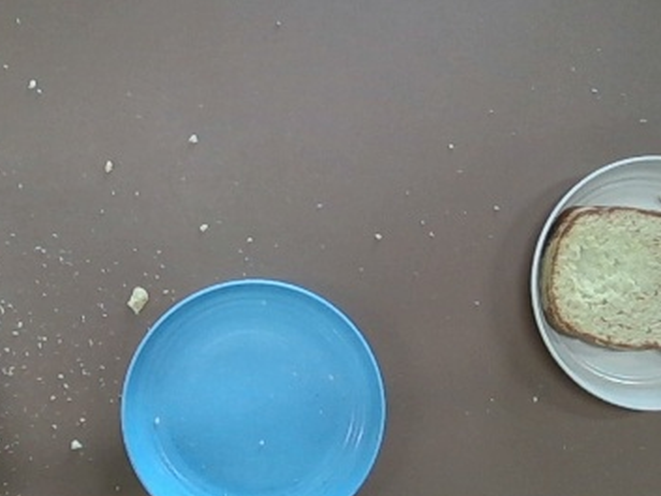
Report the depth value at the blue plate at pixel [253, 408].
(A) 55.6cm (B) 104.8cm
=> (A) 55.6cm
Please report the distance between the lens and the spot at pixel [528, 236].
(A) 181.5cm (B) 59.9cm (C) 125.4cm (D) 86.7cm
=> (B) 59.9cm
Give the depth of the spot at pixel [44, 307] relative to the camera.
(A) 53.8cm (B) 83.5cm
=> (A) 53.8cm
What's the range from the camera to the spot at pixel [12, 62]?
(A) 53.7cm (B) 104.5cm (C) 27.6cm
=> (A) 53.7cm
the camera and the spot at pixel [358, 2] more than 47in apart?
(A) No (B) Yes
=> (A) No
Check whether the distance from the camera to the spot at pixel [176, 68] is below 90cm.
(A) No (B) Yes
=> (B) Yes
